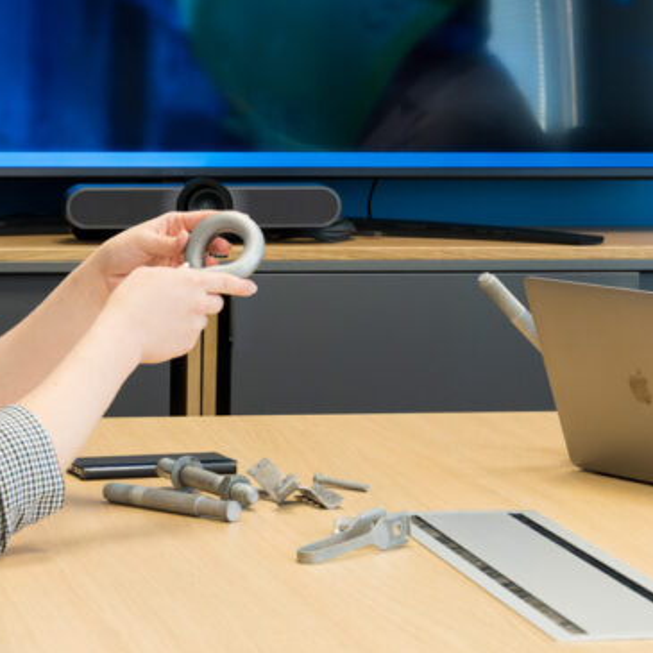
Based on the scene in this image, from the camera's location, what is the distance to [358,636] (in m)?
1.22

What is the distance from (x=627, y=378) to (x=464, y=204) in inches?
84.0

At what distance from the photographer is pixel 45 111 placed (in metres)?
3.45

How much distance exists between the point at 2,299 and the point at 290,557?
70.1 inches

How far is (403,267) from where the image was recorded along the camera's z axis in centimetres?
319

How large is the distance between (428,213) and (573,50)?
1.71ft

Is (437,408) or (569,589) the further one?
(437,408)

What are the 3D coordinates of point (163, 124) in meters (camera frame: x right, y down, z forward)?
(-0.33, -0.41, 3.47)

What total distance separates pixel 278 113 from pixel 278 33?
0.54ft

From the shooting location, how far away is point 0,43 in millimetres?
3435

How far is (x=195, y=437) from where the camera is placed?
2036 millimetres

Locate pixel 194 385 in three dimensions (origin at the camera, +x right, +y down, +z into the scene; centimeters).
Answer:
(-24, 11, 319)

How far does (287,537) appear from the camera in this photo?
1540 millimetres

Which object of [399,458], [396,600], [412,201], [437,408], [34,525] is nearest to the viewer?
[396,600]

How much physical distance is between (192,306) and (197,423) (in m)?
0.56

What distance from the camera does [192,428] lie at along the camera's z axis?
2.10m

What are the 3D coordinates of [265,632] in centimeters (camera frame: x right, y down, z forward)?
(-4, 22, 124)

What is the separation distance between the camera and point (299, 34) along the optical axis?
3.46 metres

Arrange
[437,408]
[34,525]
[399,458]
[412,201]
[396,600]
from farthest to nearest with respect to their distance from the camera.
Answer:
[412,201] > [437,408] > [399,458] > [34,525] > [396,600]

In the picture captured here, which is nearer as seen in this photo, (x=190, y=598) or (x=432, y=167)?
(x=190, y=598)

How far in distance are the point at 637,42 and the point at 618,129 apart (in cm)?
19

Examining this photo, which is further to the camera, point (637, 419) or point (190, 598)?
point (637, 419)

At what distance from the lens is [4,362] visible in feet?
6.27
